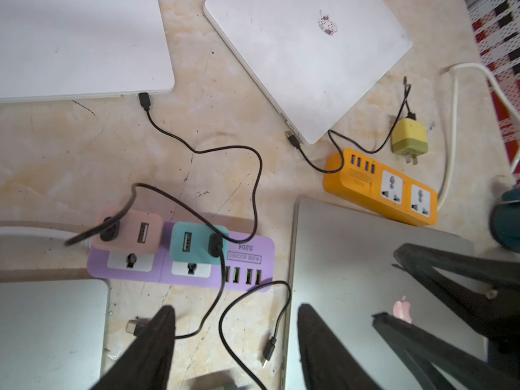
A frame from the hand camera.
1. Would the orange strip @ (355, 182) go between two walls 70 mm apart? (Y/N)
Y.
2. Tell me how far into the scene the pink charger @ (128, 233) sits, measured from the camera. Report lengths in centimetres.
14.0 cm.
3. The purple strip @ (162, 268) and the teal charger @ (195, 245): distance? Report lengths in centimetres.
5.3 cm.
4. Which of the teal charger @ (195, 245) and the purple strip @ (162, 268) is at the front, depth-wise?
The teal charger.
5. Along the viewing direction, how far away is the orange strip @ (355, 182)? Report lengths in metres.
0.260 m.
